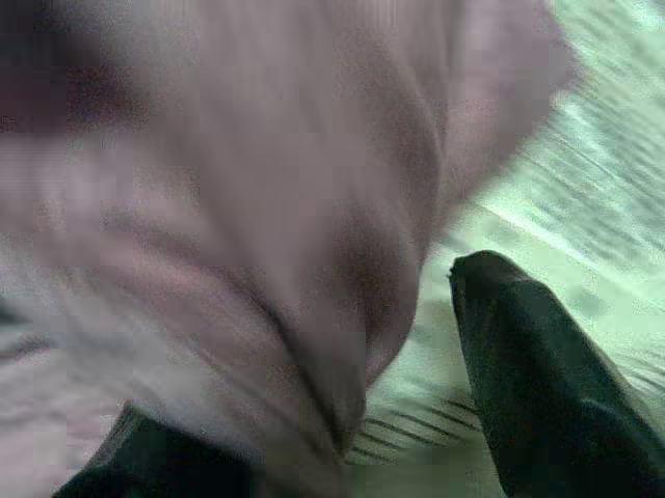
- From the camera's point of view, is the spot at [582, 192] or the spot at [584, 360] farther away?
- The spot at [582, 192] is the more distant one.
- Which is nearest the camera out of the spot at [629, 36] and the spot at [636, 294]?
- Closer: the spot at [636, 294]
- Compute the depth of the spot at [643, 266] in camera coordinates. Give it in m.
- Estimated at 0.12 meters.
